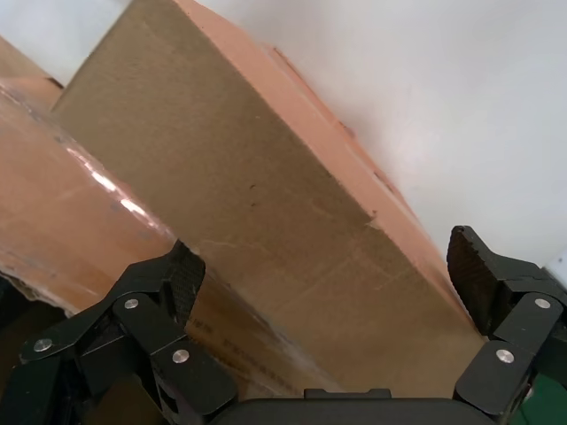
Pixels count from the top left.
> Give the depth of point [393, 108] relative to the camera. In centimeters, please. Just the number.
31.1
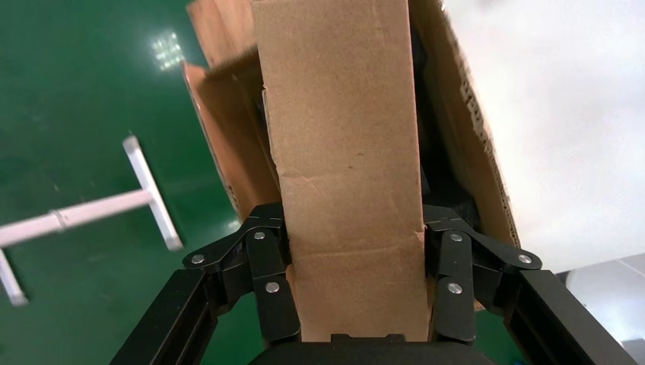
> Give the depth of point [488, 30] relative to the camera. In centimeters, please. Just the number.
44.5
